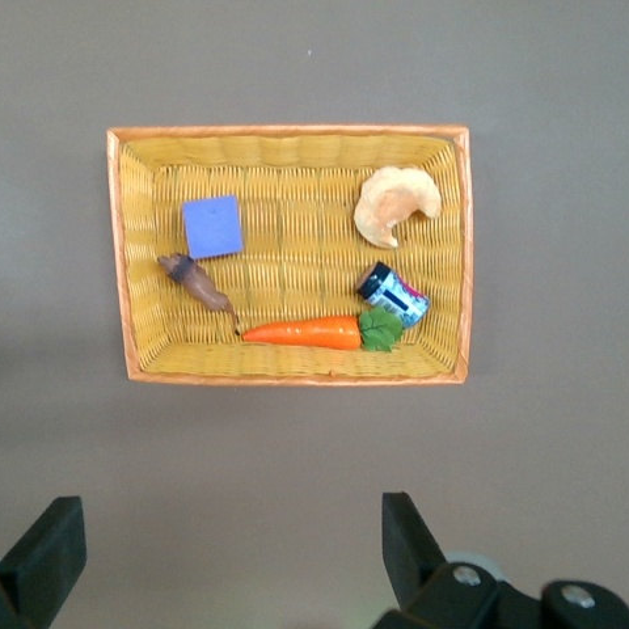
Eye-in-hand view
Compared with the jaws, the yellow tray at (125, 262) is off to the left.
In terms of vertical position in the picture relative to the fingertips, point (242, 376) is further up.
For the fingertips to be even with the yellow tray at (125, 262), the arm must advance 41.7 centimeters.
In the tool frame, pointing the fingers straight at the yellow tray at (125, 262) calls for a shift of 14.7 centimeters left and 7.3 centimeters up.
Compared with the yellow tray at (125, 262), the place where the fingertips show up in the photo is lower.
